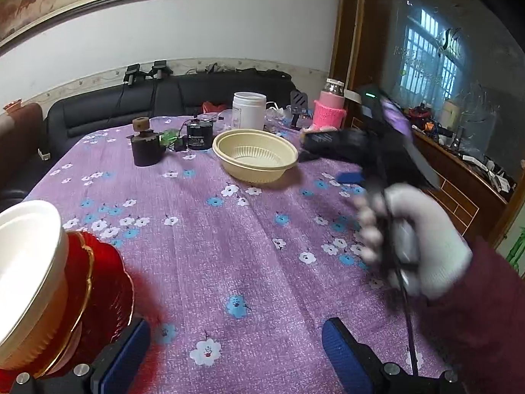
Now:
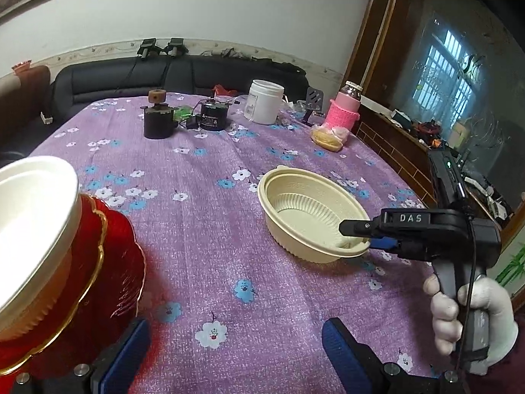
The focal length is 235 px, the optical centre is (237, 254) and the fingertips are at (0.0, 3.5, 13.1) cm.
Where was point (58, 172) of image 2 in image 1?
[48, 216]
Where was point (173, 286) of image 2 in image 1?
[167, 308]
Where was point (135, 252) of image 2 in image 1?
[125, 281]
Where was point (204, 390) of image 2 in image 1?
out of view
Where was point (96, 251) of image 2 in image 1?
[85, 284]
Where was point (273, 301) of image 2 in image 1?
[267, 314]
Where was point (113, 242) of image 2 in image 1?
[101, 274]
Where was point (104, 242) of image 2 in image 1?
[92, 274]
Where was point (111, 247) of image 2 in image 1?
[102, 279]
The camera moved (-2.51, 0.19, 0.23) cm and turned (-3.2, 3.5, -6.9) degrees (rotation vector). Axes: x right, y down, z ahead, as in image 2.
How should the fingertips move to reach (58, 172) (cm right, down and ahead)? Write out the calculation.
Match in image 1: (48, 216)
Lens distortion: too large to triangulate
Depth ≈ 11.5 cm
Right of the camera ≈ -11.8 cm
Down from the camera ≈ -5.4 cm
Offset = (right, down, depth) - fingertips = (-11.8, -5.4, 11.5) - (0.0, 3.5, 13.1) = (-11.8, -8.9, -1.6) cm
Between the fingers? no
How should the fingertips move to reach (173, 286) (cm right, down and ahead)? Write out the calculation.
Match in image 1: (167, 308)
Lens distortion: too large to triangulate
Depth ≈ 20.2 cm
Right of the camera ≈ -5.7 cm
Down from the camera ≈ 2.8 cm
Offset = (right, down, depth) - fingertips = (-5.7, 2.8, 20.2) - (0.0, 3.5, 13.1) = (-5.7, -0.7, 7.1) cm
Between the fingers? no
